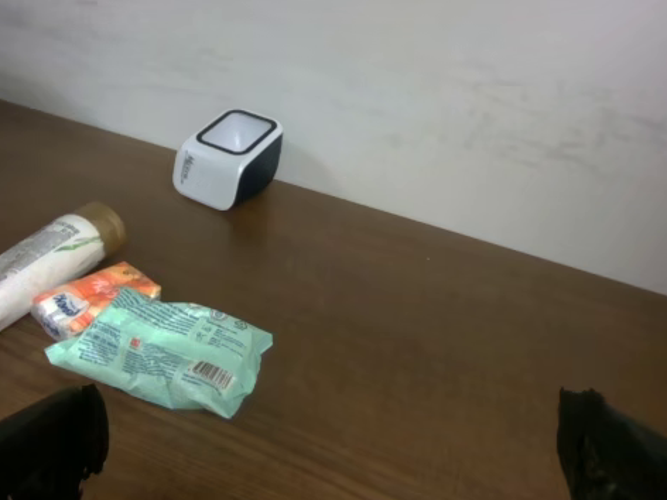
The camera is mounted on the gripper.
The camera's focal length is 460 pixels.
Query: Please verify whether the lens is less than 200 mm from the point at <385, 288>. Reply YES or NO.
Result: NO
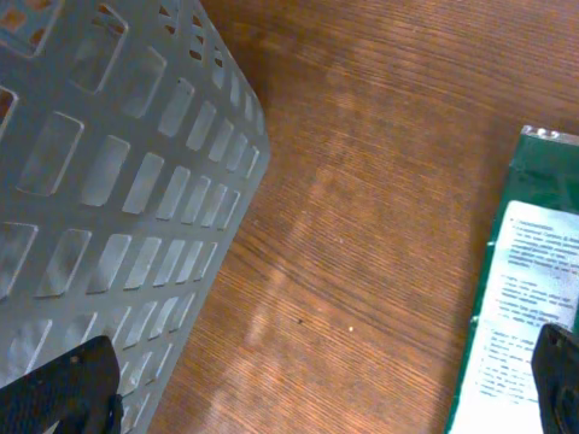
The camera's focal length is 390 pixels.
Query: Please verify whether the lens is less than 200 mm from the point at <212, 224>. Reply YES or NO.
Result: NO
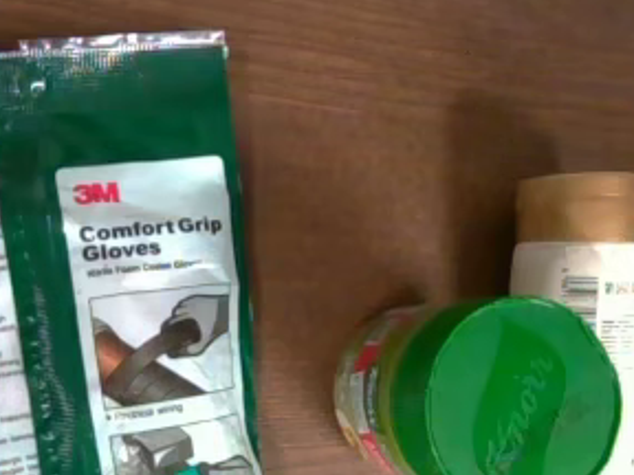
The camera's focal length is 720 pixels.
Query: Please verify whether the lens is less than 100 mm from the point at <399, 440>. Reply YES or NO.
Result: NO
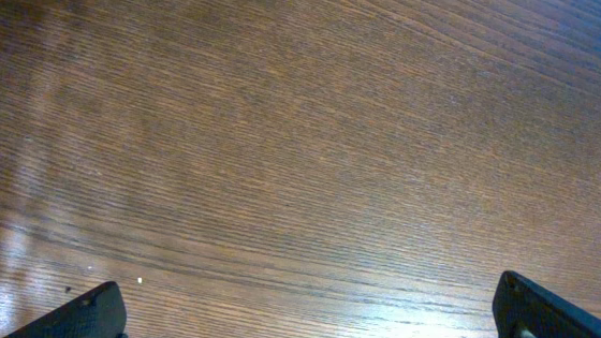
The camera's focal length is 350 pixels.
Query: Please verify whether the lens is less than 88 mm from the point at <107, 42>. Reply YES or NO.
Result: NO
